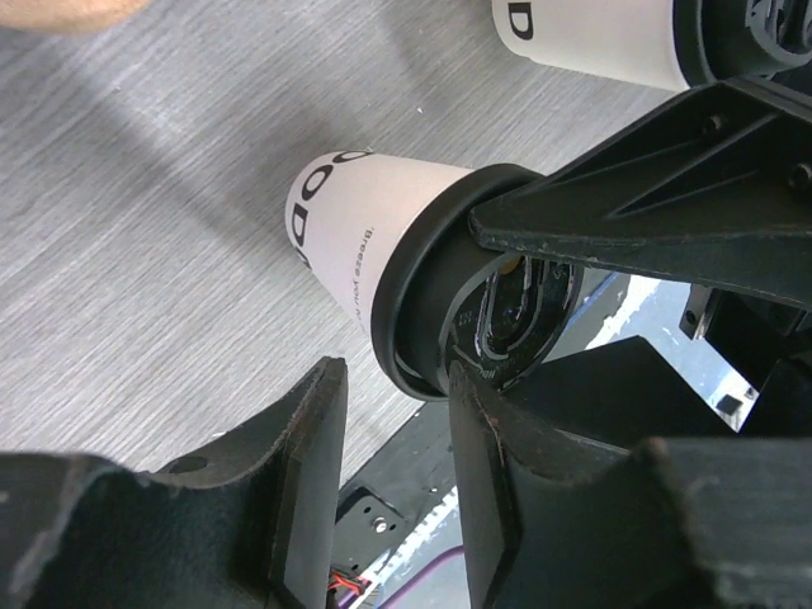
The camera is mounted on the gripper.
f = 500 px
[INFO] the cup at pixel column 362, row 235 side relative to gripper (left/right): left
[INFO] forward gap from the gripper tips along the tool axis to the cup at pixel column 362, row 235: 4.2 cm
